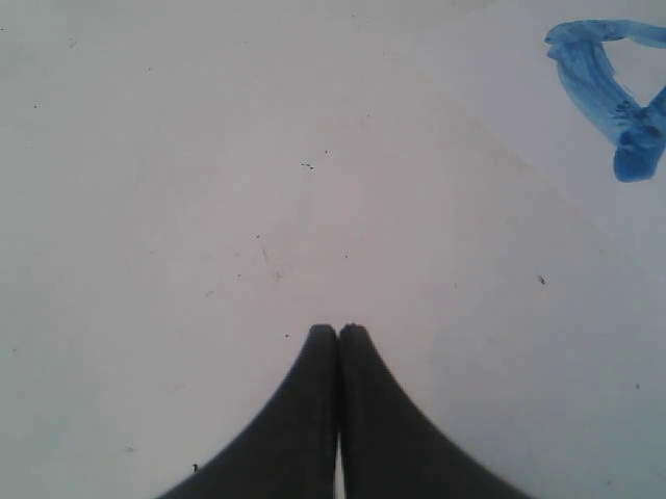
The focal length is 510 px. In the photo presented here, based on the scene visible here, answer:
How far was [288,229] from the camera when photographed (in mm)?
296

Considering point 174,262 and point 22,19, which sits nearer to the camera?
point 174,262

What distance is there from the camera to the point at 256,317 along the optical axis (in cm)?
26.5

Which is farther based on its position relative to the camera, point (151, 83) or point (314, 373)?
point (151, 83)

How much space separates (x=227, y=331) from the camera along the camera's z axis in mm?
262

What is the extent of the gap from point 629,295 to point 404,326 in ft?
0.364

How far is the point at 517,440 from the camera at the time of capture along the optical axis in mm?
220

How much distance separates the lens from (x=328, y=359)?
0.097 metres

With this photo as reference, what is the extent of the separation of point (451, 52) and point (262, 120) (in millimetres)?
148

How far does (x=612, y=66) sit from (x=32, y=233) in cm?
39.0

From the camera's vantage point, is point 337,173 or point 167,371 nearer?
point 167,371

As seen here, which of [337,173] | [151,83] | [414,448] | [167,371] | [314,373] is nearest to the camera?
[414,448]

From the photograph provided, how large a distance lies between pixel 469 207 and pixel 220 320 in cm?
15.2

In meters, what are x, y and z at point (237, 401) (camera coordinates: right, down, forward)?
(-0.044, 0.082, 0.240)

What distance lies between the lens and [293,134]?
34.3 centimetres

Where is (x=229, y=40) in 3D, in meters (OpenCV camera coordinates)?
(-0.083, -0.152, 0.420)

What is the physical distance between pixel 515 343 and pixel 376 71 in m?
0.221

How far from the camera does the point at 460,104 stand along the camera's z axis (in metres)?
0.346

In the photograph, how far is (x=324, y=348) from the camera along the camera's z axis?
0.101 meters

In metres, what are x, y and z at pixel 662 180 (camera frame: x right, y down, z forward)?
(0.187, -0.026, 0.292)

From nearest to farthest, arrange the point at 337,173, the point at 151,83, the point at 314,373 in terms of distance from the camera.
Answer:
the point at 314,373
the point at 337,173
the point at 151,83

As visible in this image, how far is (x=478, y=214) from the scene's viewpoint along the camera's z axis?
0.291 metres

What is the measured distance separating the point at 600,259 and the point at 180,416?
0.223 metres
